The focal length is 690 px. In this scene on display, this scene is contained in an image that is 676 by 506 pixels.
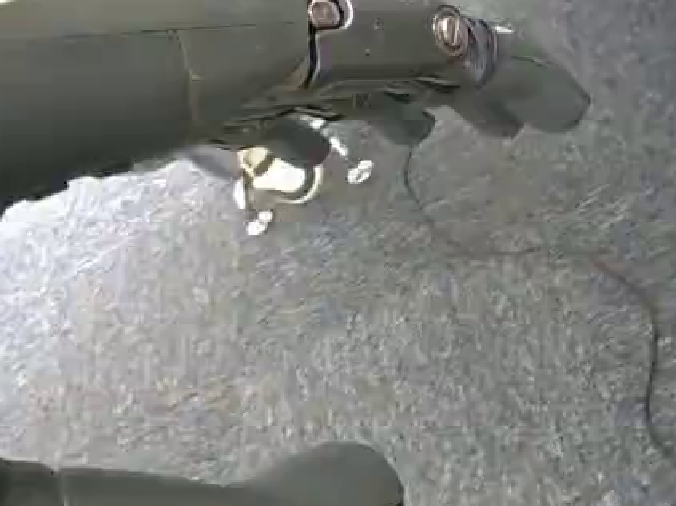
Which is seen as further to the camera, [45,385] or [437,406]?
[45,385]

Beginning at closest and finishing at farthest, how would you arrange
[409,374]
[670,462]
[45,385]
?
1. [670,462]
2. [409,374]
3. [45,385]

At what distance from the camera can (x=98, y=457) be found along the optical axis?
41.62 inches

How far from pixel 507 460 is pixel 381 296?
329 millimetres

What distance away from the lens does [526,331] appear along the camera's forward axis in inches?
31.80

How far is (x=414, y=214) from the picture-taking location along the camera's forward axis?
41.27 inches

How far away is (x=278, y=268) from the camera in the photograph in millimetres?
1134

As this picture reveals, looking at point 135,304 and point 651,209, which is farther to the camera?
point 135,304

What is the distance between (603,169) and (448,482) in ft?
1.570

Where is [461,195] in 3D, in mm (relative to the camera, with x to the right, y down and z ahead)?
(187, -86, 1025)

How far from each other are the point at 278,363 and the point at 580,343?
17.11 inches

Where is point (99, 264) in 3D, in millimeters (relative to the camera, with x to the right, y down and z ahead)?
(-477, 24, 1442)

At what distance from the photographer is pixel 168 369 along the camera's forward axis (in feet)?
3.651

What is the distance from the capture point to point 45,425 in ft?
3.828

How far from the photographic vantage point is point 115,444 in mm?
1060

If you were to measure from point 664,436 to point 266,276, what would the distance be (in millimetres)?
674

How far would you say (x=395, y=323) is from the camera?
926 mm

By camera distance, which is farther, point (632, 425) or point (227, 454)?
point (227, 454)

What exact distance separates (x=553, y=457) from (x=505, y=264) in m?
0.288

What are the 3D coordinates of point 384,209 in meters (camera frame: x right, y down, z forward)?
(0.076, -0.068, 1.092)

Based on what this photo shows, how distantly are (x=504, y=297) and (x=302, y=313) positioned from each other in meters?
0.318

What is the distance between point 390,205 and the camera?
109.3 centimetres

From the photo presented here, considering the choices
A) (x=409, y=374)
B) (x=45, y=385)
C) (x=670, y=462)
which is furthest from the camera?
(x=45, y=385)
